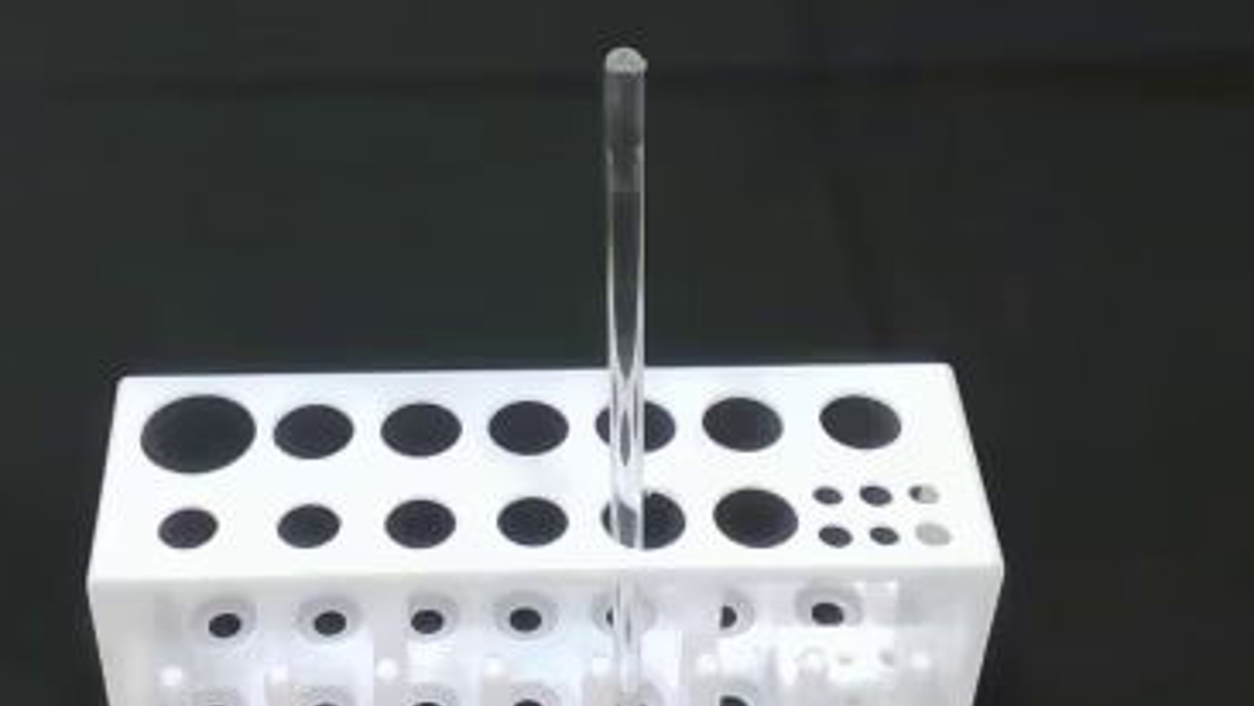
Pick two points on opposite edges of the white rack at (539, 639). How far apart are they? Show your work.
Physical size ≈ 22.8 cm
Edge pixels: (94, 627), (995, 609)
Size in the image = √((995 - 94)² + (627 - 609)²) = 901 px
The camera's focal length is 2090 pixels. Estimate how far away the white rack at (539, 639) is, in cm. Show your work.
Depth = focal length · physical size / size in the image = 2090 · 22.8 / 901 = 52.9 cm
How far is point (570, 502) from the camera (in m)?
0.534
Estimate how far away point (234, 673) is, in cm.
53.7
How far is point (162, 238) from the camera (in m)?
0.739
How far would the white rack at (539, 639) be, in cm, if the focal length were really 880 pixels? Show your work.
Depth = focal length · physical size / size in the image = 880 · 22.8 / 901 = 22.3 cm
